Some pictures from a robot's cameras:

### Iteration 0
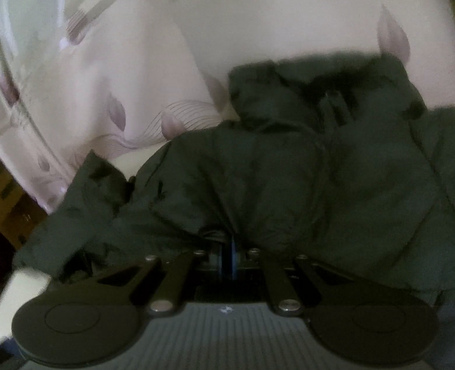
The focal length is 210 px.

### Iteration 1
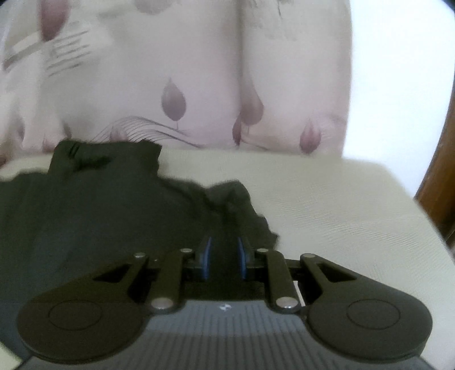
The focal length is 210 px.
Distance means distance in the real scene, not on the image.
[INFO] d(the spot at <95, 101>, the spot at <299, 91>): 16.7 inches
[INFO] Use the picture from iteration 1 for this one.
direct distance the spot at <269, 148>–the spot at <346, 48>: 11.8 inches
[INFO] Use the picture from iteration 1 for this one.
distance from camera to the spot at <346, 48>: 12.0 inches
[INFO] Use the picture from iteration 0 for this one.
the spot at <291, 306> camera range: 2.1 inches
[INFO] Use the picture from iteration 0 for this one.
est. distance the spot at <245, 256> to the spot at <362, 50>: 12.9 inches
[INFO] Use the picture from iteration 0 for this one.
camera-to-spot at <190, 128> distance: 16.3 inches
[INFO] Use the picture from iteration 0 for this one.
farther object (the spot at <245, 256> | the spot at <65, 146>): The spot at <65, 146>
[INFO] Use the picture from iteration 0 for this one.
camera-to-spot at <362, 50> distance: 8.9 inches
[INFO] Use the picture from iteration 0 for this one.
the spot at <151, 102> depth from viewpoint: 15.4 inches
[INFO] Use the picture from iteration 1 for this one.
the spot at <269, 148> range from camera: 17.5 inches
